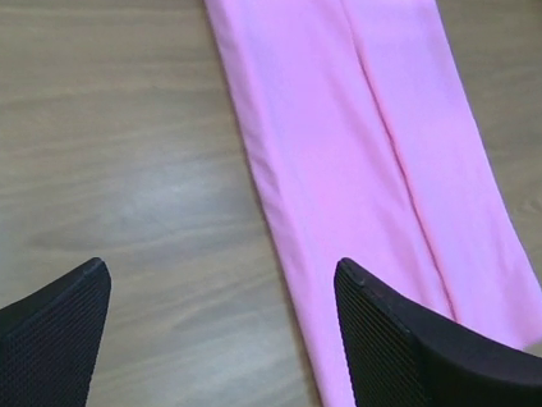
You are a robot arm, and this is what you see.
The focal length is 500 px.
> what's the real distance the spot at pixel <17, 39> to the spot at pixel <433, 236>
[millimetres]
Close to 329 mm.
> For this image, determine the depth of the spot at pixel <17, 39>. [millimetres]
Roughly 275 mm from the viewpoint.
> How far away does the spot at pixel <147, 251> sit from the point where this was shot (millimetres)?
The depth is 294 mm.
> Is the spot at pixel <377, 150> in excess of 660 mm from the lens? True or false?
False.
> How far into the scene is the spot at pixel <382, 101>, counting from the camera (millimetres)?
Maybe 406 mm.
